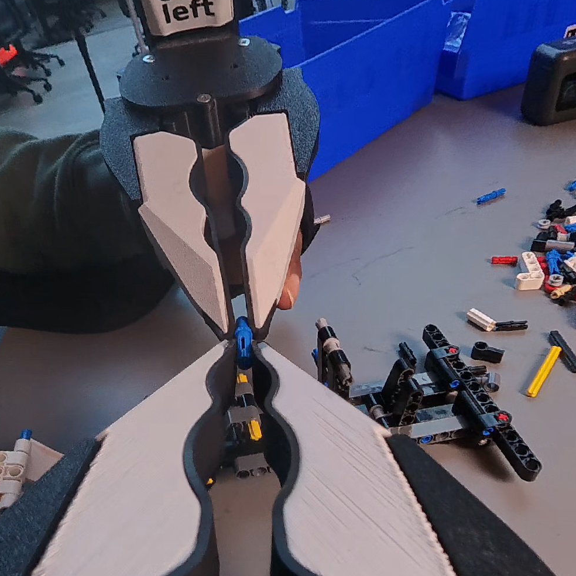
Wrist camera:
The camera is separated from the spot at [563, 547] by 0.18 meters.
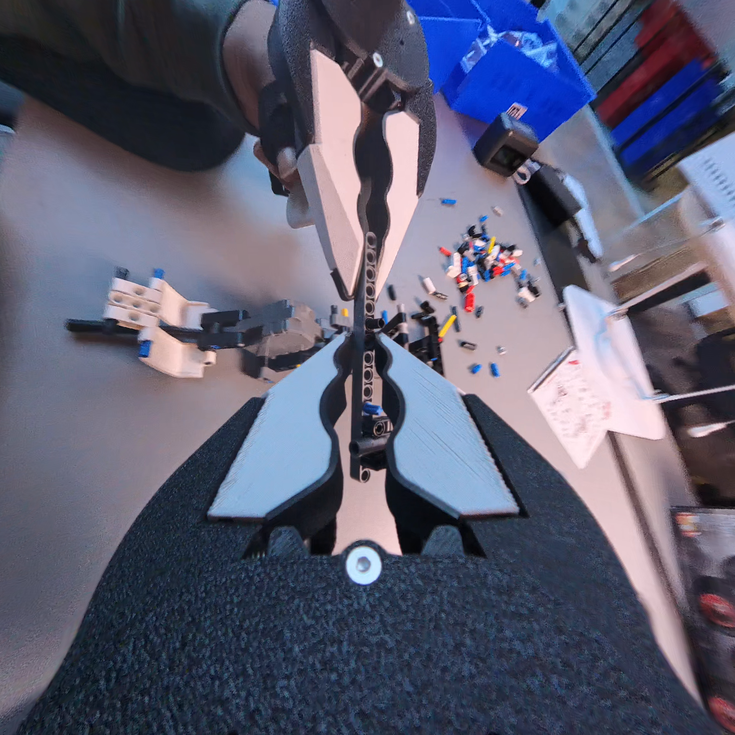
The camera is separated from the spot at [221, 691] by 0.04 meters.
